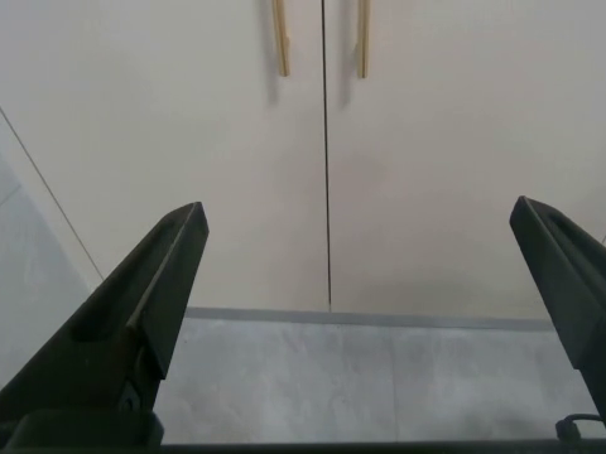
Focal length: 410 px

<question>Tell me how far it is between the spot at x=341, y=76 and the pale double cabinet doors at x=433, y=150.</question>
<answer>The straight-line distance between the spot at x=341, y=76 and the pale double cabinet doors at x=433, y=150 is 138 mm.</answer>
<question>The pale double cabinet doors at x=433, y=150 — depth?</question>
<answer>Measured from the camera, the pale double cabinet doors at x=433, y=150 is 467 mm away.</answer>
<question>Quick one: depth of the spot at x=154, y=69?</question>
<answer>Relative to the camera, the spot at x=154, y=69 sits at a depth of 425 mm.</answer>
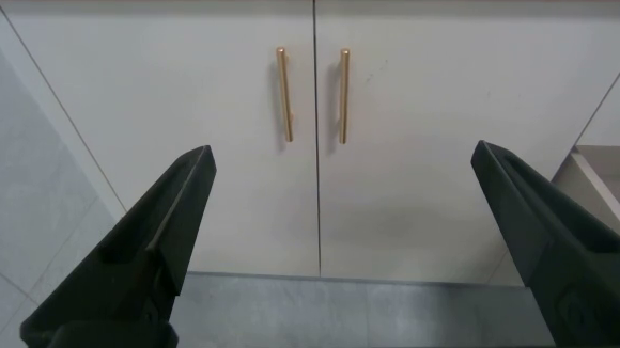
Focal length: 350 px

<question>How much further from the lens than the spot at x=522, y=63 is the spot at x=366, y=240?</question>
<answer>The range offset of the spot at x=366, y=240 beyond the spot at x=522, y=63 is 268 mm.</answer>
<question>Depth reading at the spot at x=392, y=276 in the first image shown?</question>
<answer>Measured from the camera, the spot at x=392, y=276 in the first image shown is 619 mm away.</answer>
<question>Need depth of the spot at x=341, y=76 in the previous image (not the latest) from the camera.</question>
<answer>Relative to the camera, the spot at x=341, y=76 in the previous image (not the latest) sits at a depth of 415 mm.</answer>
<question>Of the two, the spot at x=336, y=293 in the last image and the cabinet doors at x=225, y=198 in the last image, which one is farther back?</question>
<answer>Between the spot at x=336, y=293 in the last image and the cabinet doors at x=225, y=198 in the last image, the more distant from the lens is the spot at x=336, y=293 in the last image.</answer>
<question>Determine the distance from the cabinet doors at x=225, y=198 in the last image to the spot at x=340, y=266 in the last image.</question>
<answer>The distance separating the cabinet doors at x=225, y=198 in the last image and the spot at x=340, y=266 in the last image is roughly 304 mm.</answer>
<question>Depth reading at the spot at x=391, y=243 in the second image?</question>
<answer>The camera is separated from the spot at x=391, y=243 in the second image by 696 mm.</answer>
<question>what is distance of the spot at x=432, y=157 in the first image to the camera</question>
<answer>From where the picture was taken, the spot at x=432, y=157 in the first image is about 474 mm away.</answer>
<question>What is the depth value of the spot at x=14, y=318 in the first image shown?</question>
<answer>Relative to the camera, the spot at x=14, y=318 in the first image shown sits at a depth of 544 mm.</answer>
